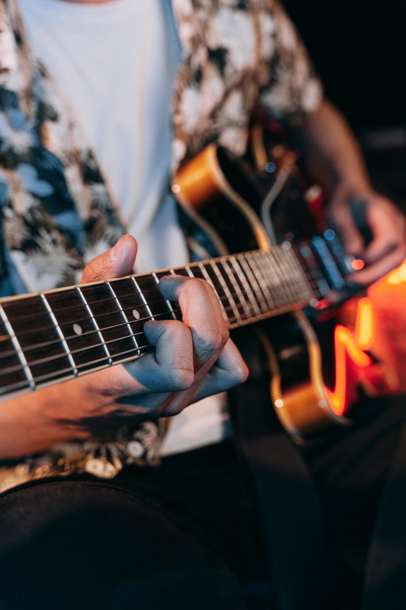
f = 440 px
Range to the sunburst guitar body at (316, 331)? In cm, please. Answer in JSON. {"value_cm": 46.2}
